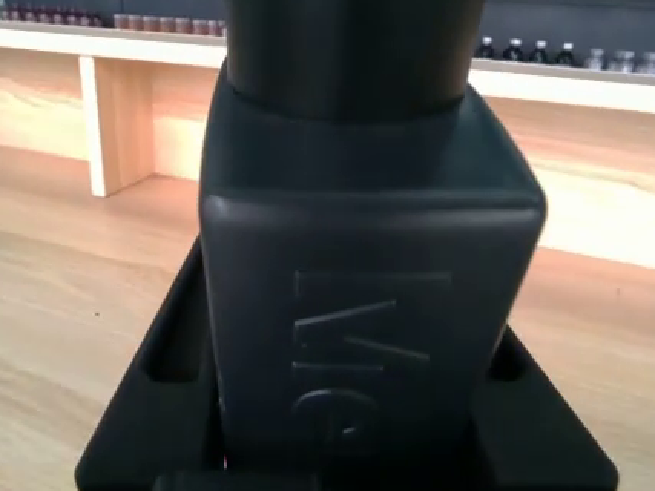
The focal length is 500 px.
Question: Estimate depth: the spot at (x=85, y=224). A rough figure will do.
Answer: 50 centimeters

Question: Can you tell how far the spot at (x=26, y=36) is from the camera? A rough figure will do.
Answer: 54 centimeters

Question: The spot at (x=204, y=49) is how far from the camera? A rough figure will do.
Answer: 48 centimeters

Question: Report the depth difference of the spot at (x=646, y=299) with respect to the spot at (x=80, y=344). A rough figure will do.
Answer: 15 centimeters

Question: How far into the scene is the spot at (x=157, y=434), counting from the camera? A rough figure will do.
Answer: 7 centimeters

